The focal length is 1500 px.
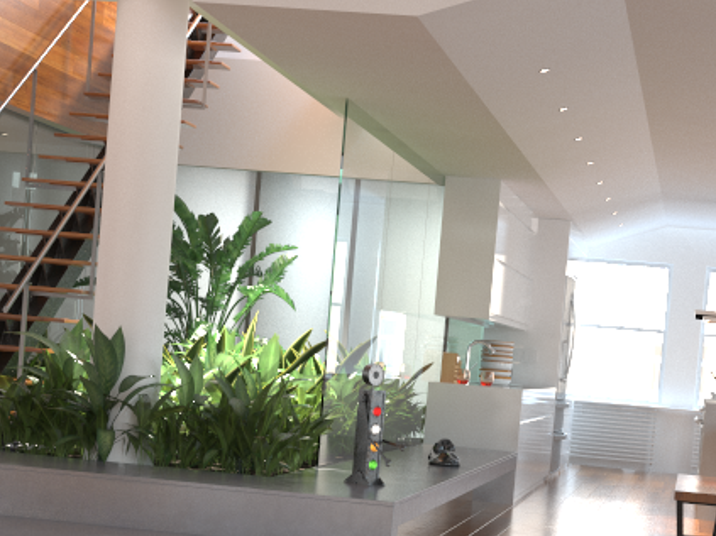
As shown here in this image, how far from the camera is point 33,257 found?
8730mm

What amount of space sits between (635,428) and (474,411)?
5088 mm

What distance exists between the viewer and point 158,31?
728cm

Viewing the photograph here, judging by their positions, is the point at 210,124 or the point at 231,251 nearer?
the point at 231,251

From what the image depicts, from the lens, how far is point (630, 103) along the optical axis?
27.7 feet

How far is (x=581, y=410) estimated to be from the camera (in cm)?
1527

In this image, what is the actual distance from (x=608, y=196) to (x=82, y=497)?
6.52 m

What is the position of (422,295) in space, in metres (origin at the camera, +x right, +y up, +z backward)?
(0.43, -0.18, -10.19)

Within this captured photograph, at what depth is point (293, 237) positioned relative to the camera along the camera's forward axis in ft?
38.0

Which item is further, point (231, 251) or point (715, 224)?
point (715, 224)

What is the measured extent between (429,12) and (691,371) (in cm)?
1006

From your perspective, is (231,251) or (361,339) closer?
(361,339)

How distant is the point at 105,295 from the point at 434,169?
3.57 m

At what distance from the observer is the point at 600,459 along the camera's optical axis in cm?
1529

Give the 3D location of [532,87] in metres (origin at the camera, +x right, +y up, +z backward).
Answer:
(0.86, 0.89, -7.46)

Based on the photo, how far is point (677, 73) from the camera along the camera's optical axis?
7.60 m

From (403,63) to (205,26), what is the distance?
4.41 meters

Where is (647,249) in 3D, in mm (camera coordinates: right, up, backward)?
(2975, 205, -15346)

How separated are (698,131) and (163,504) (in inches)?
176

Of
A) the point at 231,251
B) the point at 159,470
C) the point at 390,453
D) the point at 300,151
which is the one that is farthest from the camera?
the point at 300,151

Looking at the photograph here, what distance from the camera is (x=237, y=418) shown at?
273 inches

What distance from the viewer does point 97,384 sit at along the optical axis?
7.19m

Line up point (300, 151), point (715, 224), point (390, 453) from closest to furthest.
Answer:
point (390, 453) < point (300, 151) < point (715, 224)
